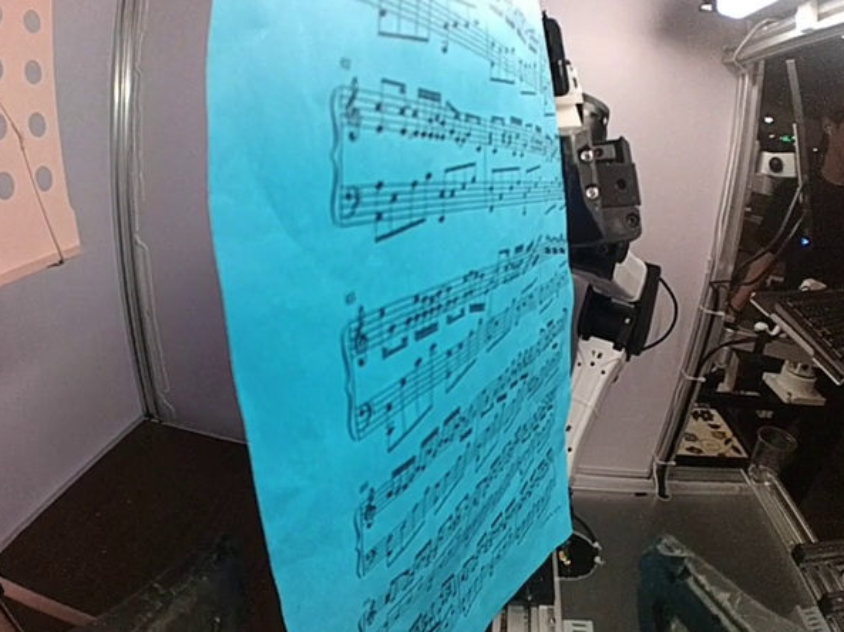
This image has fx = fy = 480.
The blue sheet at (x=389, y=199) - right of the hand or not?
No
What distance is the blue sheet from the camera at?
83 mm
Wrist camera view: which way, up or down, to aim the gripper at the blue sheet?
Up
